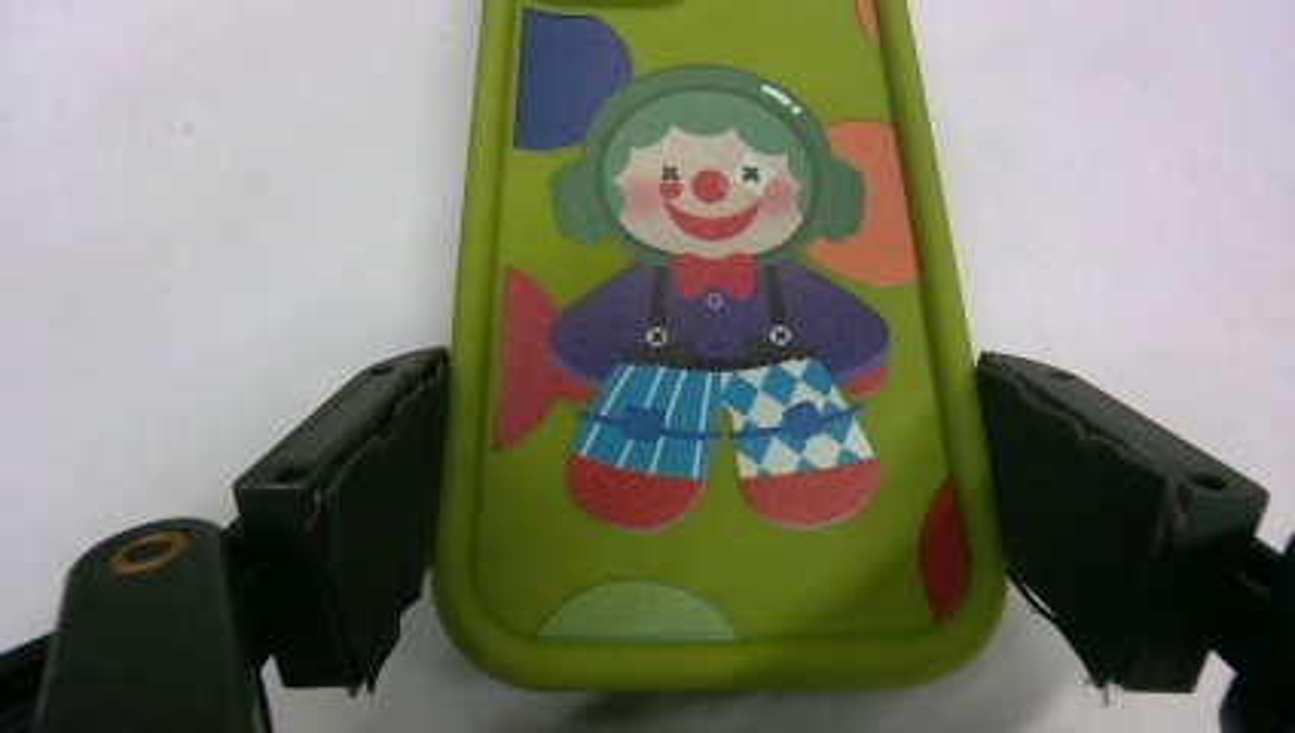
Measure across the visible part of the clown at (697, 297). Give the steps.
True size ≈ 3.7 cm
Edges: (584, 297), (853, 297)
Apparent size = 853 - 584 = 269 px
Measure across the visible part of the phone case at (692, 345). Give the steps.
True size ≈ 6.8 cm
Edges: (453, 345), (966, 345)
Apparent size = 966 - 453 = 513 px
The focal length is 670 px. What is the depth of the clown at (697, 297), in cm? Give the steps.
Distance = focal length · true size / apparent size = 670 · 3.7 / 269 = 9.2 cm
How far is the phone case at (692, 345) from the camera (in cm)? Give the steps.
Distance = focal length · true size / apparent size = 670 · 6.8 / 513 = 8.9 cm
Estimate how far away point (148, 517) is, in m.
0.111
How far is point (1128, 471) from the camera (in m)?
0.062
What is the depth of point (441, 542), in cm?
8.0
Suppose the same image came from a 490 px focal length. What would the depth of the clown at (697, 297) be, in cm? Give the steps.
Distance = focal length · true size / apparent size = 490 · 3.7 / 269 = 6.7 cm
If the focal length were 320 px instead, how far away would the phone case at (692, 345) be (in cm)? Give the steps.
Distance = focal length · true size / apparent size = 320 · 6.8 / 513 = 4.2 cm
